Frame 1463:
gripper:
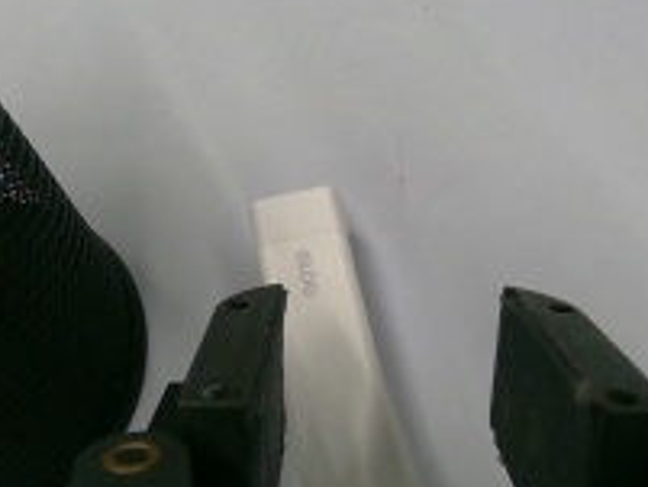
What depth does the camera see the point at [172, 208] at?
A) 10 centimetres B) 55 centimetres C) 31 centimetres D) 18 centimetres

D)

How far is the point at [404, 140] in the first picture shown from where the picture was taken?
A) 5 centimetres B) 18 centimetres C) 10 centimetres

B)

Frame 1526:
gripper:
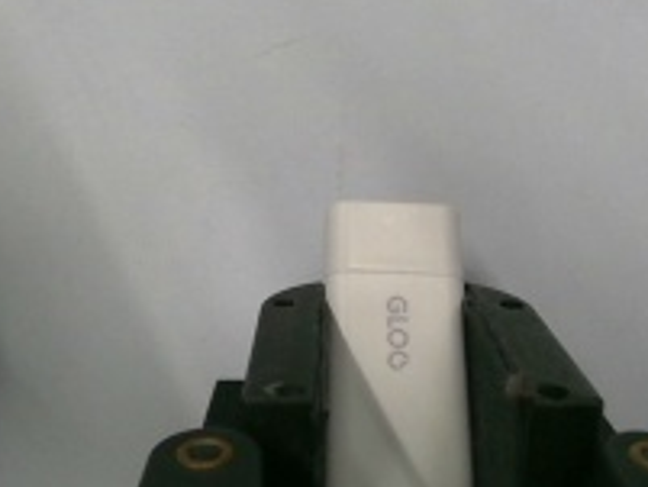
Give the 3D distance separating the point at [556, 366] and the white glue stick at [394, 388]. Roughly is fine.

2 centimetres

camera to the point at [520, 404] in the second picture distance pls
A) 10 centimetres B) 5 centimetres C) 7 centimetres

C)

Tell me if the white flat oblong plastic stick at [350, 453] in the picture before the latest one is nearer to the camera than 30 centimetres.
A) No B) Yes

B)

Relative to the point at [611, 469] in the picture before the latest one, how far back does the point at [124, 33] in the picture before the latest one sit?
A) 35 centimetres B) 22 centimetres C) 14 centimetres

C)

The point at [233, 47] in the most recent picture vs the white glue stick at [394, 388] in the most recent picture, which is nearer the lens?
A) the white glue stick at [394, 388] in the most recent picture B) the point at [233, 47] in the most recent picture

A)

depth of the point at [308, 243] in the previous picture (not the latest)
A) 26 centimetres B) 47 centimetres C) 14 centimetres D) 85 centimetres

C)

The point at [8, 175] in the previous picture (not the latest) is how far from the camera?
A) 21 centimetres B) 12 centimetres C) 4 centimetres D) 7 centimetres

B)

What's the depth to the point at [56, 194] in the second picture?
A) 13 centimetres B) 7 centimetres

A)

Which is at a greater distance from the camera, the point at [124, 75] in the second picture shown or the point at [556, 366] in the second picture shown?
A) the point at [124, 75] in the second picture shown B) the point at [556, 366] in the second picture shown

A)

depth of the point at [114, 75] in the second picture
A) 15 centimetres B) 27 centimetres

A)

